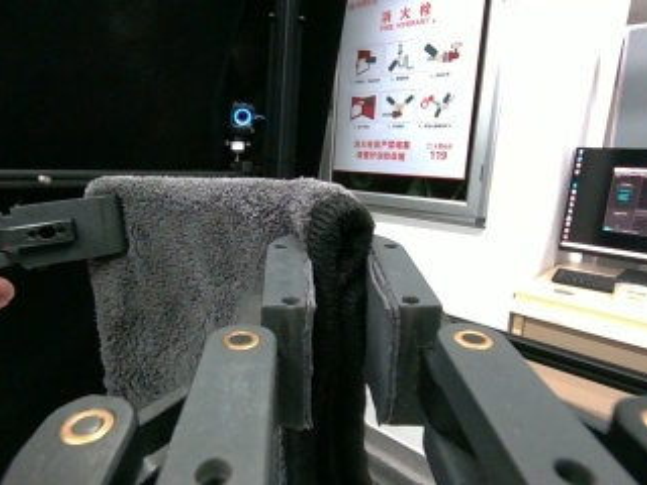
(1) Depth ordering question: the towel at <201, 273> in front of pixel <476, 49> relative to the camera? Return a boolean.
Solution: true
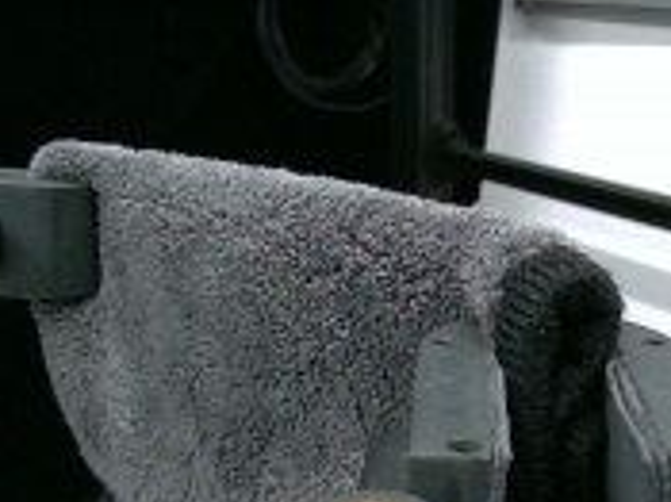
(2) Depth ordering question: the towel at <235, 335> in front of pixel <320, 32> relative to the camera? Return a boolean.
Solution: true
